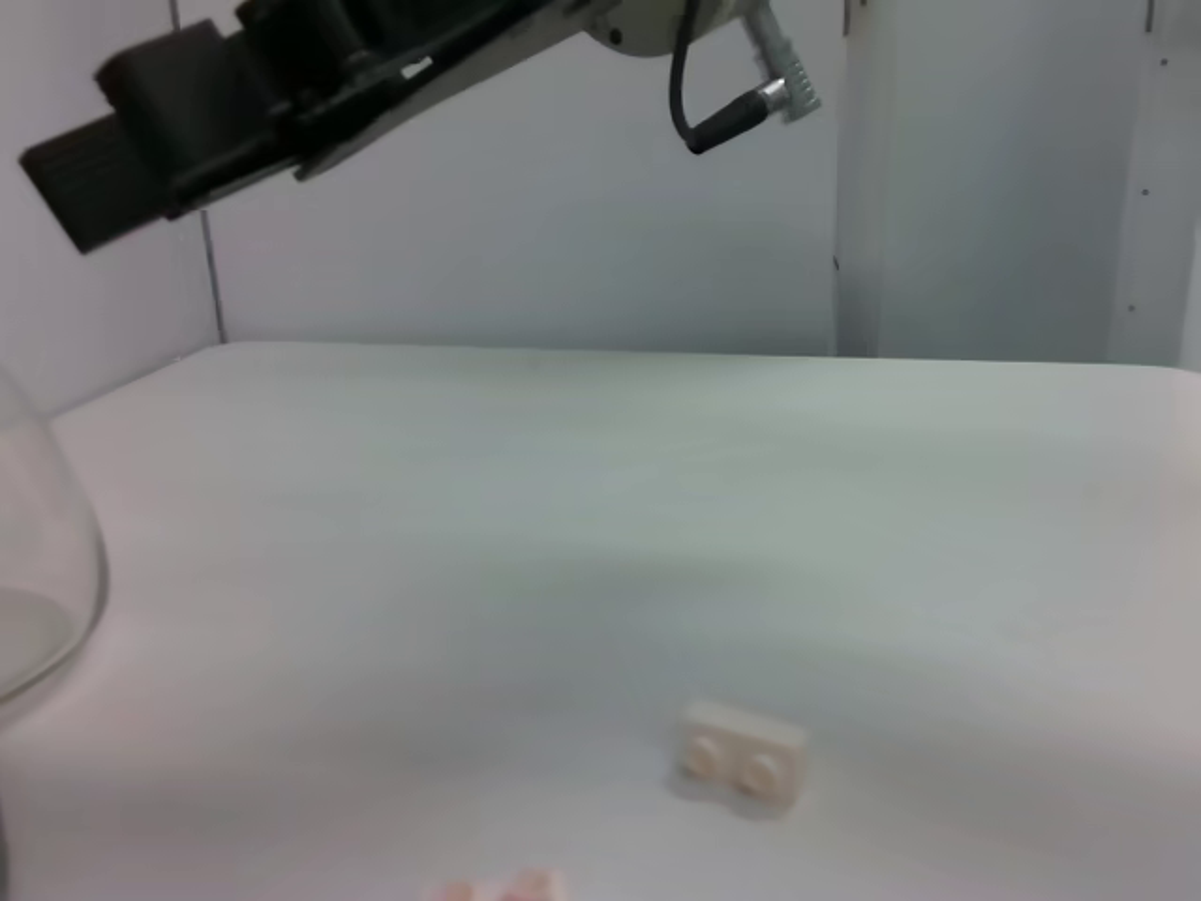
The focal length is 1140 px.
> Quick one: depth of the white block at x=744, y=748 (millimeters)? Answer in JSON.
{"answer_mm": 283}
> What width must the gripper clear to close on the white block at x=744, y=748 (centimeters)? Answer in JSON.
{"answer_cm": 1.8}
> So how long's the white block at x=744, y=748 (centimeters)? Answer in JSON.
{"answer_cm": 3.4}
